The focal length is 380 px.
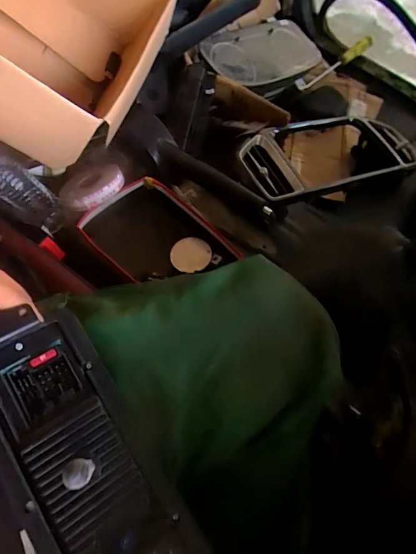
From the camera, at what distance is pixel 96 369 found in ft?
0.985

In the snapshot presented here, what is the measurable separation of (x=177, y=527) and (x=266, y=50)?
91.6 cm

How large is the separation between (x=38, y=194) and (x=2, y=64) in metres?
0.204

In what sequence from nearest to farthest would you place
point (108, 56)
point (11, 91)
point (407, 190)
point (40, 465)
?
1. point (40, 465)
2. point (11, 91)
3. point (108, 56)
4. point (407, 190)

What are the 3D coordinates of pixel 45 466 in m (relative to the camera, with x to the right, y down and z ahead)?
(-0.107, 0.125, 0.248)

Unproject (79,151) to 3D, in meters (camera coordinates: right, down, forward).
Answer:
(-0.169, -0.165, 0.495)

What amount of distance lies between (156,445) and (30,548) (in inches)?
4.11

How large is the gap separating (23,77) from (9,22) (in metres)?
0.233

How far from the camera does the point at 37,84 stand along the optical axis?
40.9 cm

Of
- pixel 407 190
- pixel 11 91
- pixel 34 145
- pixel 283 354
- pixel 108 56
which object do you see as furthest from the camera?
pixel 407 190

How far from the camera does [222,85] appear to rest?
70.7cm

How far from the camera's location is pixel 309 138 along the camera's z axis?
2.837ft

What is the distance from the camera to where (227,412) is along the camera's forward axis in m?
0.314

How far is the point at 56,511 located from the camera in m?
0.241

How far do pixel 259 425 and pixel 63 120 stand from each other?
1.318ft

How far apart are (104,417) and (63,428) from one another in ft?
0.090

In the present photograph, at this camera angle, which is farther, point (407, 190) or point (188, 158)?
point (407, 190)

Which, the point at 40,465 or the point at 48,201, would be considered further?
the point at 48,201

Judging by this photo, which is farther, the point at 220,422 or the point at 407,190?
the point at 407,190

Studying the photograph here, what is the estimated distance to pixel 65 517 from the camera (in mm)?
240

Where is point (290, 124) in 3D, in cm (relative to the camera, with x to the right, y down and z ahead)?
(14.9, -27.5, 67.8)

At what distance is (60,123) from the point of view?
1.490 ft

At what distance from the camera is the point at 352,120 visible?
745 mm
